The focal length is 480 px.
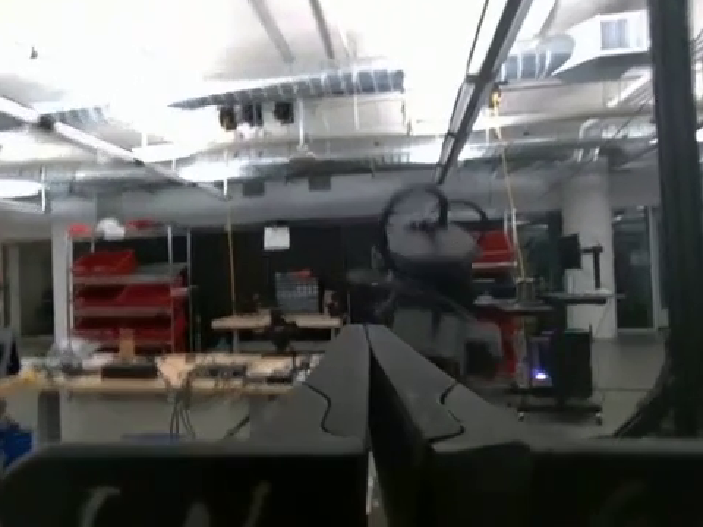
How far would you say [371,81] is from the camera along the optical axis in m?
3.842

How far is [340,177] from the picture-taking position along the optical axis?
5168mm

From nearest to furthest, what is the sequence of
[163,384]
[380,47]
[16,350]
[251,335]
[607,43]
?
[163,384] → [16,350] → [607,43] → [380,47] → [251,335]

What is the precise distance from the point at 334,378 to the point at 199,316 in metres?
5.109

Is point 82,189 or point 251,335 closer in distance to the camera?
point 251,335

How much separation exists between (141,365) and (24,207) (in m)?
4.244

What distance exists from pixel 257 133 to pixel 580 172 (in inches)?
127.41

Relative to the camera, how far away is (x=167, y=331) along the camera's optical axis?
15.178 feet

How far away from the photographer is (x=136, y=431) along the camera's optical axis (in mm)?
3306

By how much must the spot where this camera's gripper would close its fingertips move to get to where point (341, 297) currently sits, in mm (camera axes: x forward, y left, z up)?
(4734, 110, -331)

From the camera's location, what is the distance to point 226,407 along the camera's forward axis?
406.1 centimetres

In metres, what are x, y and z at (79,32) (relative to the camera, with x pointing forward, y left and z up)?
(3.357, 2.001, 1.698)

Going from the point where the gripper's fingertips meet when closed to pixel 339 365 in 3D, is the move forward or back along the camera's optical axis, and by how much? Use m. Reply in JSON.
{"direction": "back", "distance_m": 0.028}

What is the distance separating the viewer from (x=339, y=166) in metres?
5.166

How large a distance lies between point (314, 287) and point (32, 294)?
3.158 metres

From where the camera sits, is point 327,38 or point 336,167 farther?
point 336,167

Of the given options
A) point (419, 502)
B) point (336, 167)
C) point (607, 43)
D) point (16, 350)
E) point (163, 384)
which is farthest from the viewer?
point (336, 167)

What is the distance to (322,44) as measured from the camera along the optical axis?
3.729m

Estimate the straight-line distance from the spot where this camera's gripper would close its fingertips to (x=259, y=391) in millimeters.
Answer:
1926

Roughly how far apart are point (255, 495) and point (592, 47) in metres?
4.007

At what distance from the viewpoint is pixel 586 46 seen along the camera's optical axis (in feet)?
11.096

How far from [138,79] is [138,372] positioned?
112.90 inches

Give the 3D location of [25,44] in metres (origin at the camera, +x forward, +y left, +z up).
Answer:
(3.388, 2.442, 1.641)

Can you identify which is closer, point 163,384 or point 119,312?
point 163,384

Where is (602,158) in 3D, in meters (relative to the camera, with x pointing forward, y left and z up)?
(4.862, -2.491, 1.043)

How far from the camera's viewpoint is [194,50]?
3.711 metres

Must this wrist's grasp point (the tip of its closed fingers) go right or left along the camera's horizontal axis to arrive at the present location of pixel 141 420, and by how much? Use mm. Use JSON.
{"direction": "left", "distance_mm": 1619}
